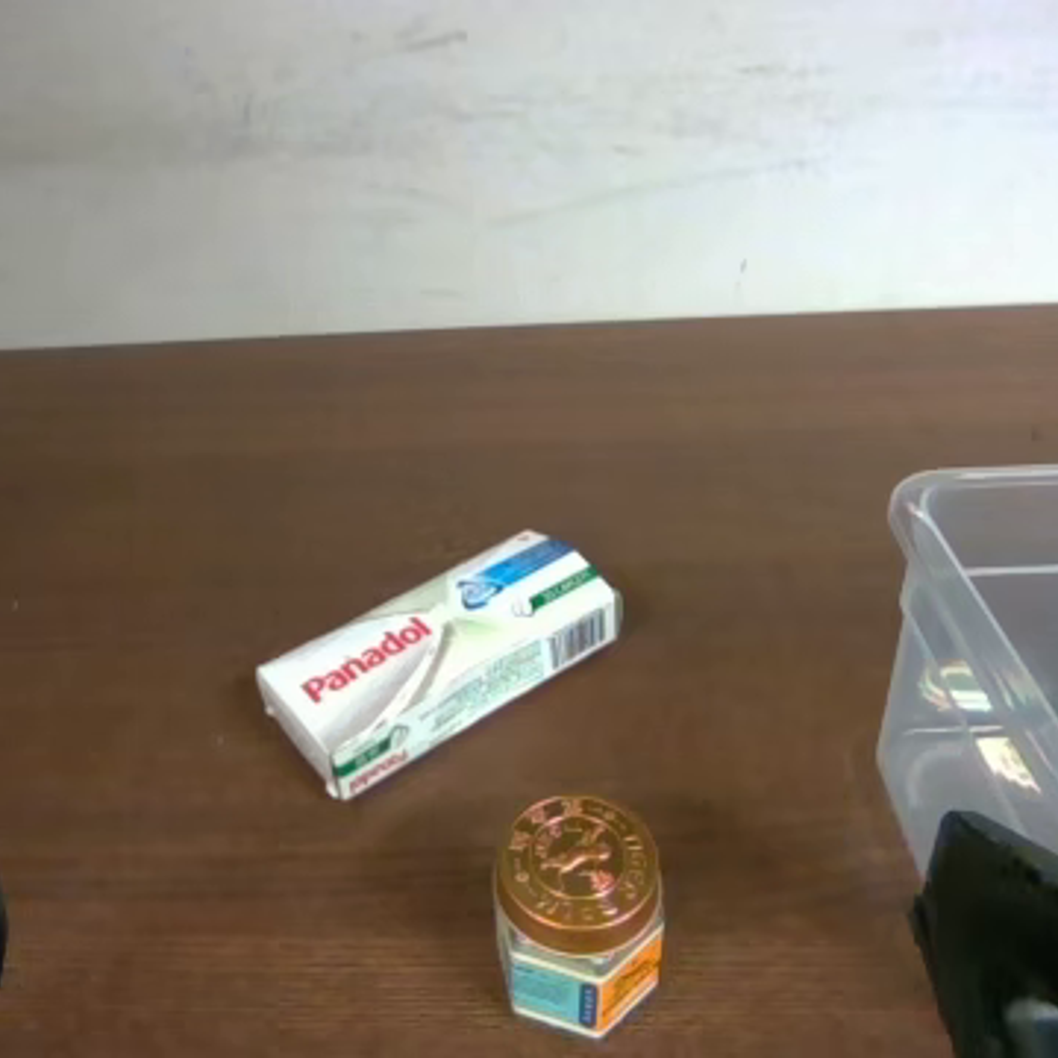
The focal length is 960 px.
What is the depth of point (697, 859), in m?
0.284
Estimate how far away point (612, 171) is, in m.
0.569
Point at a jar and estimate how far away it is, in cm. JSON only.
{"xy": [574, 865], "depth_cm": 22.4}
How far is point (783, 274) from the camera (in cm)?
60.1
